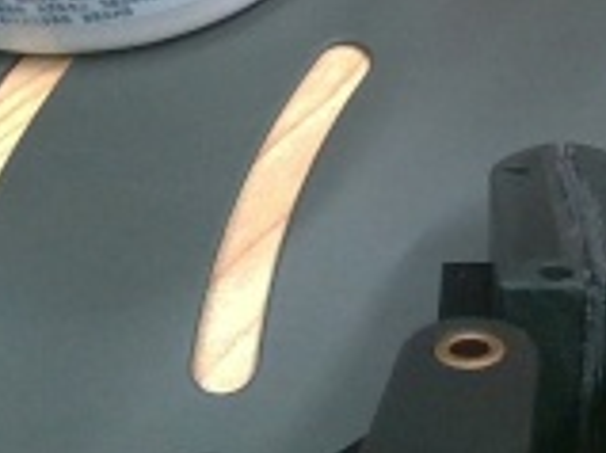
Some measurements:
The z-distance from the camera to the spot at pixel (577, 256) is 7 centimeters.
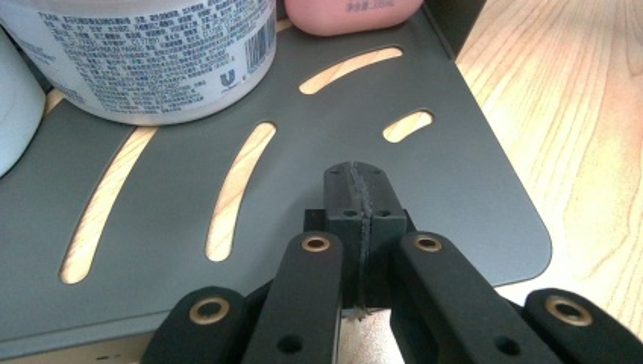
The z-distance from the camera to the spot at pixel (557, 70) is 16 centimeters.
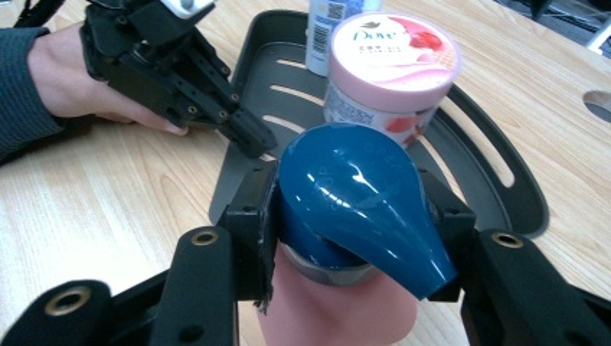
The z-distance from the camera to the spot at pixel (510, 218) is 23 centimeters.
